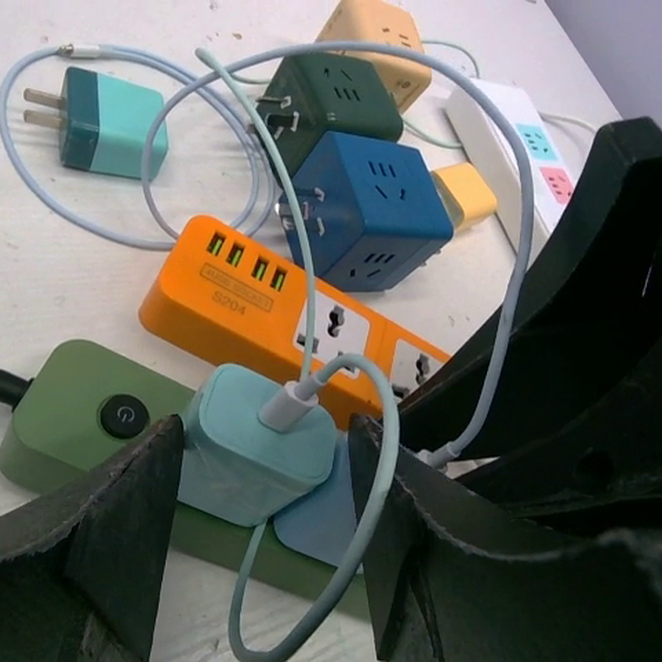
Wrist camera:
Relative to the gripper, is the dark green cube near (320, 93) on the left? Write 1 for yes and 0 for no.

0

how far left-right is the light teal plug near (105, 116) relative to the hand

Left by 7.5 cm

Quick one: lateral offset from the jaws to the teal charger near (243, 469)?

Left by 0.7 cm

How deep is the light teal plug near (105, 116) relative to the fingertips, in the gripper's pointing direction?

Around 14.9 cm

